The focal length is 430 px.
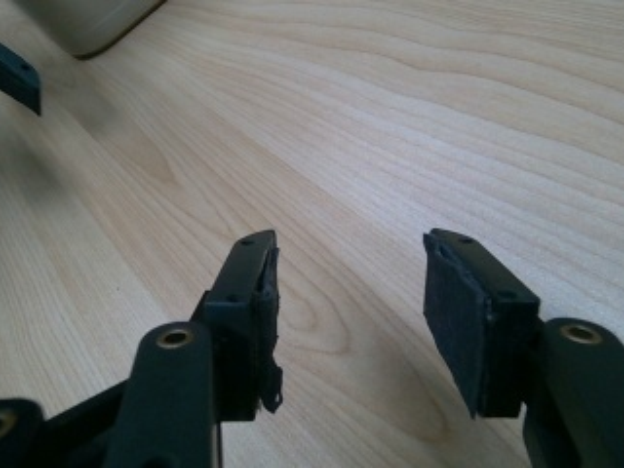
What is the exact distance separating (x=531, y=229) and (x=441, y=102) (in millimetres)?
66

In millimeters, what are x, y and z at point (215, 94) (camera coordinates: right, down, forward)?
(-50, -73, 222)

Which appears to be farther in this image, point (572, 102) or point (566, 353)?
point (572, 102)

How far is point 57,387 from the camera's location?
160 mm

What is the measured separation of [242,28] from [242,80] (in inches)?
1.89

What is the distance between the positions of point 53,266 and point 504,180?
0.639ft

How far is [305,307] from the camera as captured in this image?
144 millimetres

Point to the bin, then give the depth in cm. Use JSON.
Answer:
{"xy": [94, 24], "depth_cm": 27.6}

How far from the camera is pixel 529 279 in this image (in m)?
0.12

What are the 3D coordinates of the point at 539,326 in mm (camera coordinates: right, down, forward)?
(38, 15, 69)

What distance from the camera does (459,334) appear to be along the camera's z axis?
0.268 ft

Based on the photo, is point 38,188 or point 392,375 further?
point 38,188

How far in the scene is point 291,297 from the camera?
0.483 feet

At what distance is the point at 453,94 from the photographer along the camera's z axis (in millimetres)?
169

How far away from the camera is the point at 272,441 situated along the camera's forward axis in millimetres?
125

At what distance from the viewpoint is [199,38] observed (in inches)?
10.15

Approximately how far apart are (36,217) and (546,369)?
239mm

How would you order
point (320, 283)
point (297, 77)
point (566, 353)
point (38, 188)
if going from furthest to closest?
1. point (38, 188)
2. point (297, 77)
3. point (320, 283)
4. point (566, 353)
